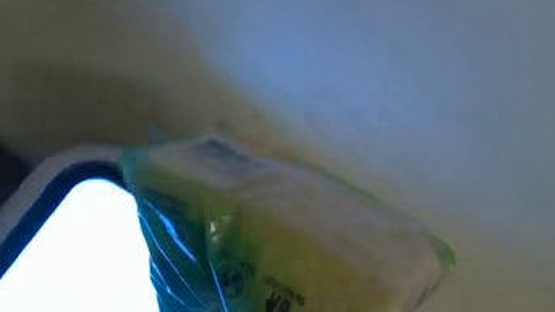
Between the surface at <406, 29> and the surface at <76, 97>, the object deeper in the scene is the surface at <76, 97>.
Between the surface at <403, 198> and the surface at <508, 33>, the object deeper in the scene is the surface at <403, 198>.
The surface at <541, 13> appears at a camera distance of 0.150 m.
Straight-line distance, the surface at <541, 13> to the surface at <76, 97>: 0.185 m.
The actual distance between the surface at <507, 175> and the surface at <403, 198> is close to 0.039 m.
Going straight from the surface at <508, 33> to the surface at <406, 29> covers 0.030 m.
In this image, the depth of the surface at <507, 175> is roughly 0.180 m.
